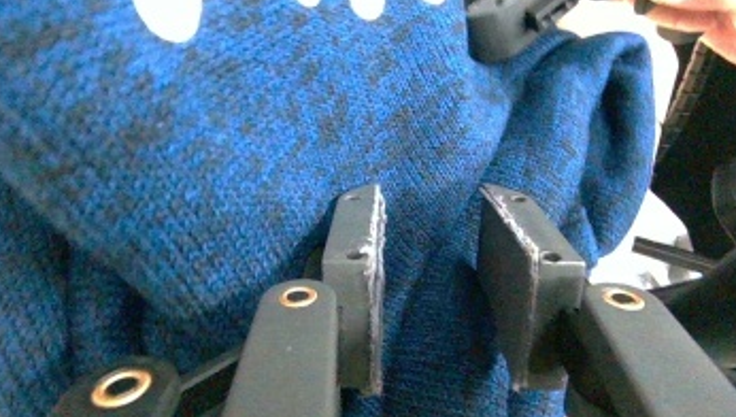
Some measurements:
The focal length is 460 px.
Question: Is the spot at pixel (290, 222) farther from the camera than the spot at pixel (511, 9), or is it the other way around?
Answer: the spot at pixel (511, 9)

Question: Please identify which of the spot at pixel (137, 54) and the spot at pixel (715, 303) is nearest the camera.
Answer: the spot at pixel (137, 54)

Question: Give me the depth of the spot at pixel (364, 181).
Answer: 12.0 cm

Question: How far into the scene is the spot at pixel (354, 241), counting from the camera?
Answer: 8.2 cm

